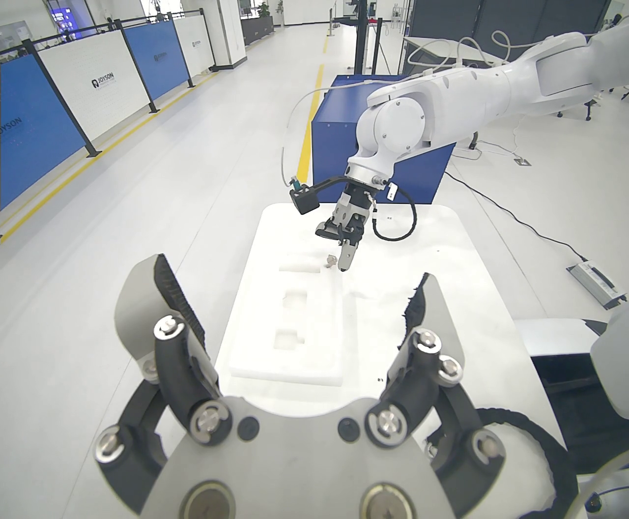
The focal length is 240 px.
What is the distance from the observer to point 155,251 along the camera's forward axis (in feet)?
4.987

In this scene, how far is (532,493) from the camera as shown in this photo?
28.3cm

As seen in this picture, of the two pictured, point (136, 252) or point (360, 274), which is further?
point (136, 252)

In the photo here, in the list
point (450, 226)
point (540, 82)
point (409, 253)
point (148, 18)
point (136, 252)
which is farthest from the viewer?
point (148, 18)

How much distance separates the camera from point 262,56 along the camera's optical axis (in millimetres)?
5638

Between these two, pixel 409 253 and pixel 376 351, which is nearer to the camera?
pixel 376 351

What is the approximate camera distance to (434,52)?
6.079ft

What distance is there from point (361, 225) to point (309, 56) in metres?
6.533

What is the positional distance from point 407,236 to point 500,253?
3.838 ft

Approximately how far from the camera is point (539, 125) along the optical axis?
2.552m

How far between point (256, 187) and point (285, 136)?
1008 mm

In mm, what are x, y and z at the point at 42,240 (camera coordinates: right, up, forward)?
(-2007, 185, 1688)

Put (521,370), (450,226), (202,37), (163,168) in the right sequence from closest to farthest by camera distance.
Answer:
(521,370) → (450,226) → (163,168) → (202,37)

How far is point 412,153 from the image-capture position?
0.380 meters

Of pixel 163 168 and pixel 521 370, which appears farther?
pixel 163 168

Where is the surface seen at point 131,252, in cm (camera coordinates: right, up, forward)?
(-112.7, 7.3, 152.8)

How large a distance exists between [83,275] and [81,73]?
2.673m

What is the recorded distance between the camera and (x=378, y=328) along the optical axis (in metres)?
0.475

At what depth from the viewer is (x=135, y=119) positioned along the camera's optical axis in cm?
341.7

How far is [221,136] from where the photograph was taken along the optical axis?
8.802ft

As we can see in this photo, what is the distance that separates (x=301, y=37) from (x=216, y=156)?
6.118 meters

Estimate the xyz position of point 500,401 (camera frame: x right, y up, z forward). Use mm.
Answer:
(338, -232, 372)

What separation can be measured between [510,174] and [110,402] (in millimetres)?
3097
